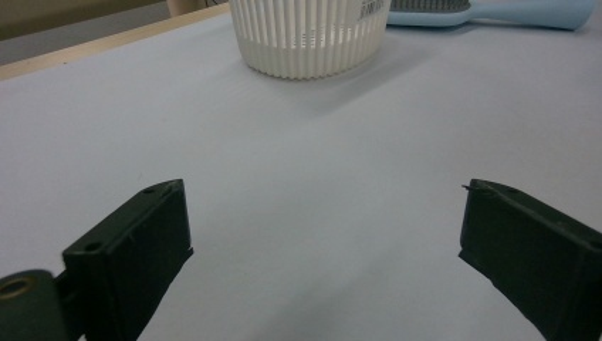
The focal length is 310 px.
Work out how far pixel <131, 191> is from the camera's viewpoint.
7.7 inches.
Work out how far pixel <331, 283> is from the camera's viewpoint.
The depth is 6.0 inches.
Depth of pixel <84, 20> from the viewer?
Looks like 55.5 inches.
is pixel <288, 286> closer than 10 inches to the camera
Yes.
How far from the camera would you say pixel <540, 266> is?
2.8 inches from the camera.
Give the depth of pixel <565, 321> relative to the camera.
Its depth is about 2.6 inches.
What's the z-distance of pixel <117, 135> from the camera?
Depth: 9.2 inches.
